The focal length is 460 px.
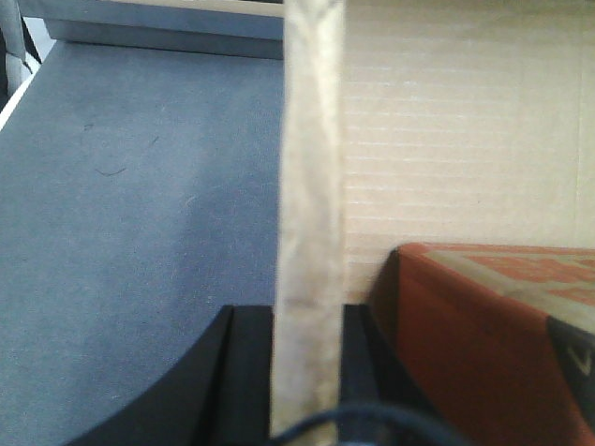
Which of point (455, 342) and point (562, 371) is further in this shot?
point (455, 342)

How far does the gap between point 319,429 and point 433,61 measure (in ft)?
0.70

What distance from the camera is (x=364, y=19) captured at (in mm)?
232

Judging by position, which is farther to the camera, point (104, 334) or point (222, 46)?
point (222, 46)

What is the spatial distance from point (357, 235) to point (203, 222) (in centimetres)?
38.1

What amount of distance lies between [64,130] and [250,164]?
273 millimetres

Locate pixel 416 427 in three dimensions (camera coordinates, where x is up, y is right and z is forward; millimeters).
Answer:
(-30, 17, 70)

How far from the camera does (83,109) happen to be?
0.68 m

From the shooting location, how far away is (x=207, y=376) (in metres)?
0.08

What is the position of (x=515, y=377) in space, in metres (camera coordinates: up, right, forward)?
(-0.044, 0.063, 0.138)

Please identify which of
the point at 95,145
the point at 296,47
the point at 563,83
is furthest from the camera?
the point at 95,145

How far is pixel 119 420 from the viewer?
69 millimetres

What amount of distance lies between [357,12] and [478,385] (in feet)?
0.58

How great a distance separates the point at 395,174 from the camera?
24.0 centimetres

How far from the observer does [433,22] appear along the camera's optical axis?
0.24 m

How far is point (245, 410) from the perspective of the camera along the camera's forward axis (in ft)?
0.26

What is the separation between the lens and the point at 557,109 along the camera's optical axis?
262 millimetres
